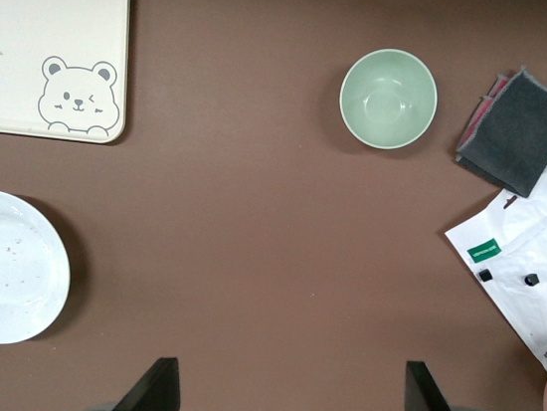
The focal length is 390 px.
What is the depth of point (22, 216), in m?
0.54
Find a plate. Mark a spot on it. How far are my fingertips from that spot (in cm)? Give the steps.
Where the fingertips would meet: at (295, 369), depth ≈ 16.4 cm
Plate: at (34, 260), depth ≈ 56.3 cm
Forward = object depth - fingertip depth = 56.3 - 16.4 = 39.9 cm
Right of the fingertips ≈ -41.3 cm
Down from the fingertips ≈ -1.4 cm
Straight-line distance = sqrt(forward^2 + right^2 + down^2) = sqrt(39.9^2 + (-41.3)^2 + (-1.4)^2) = 57.4 cm
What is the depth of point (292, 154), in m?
0.54
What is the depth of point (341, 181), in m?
0.55
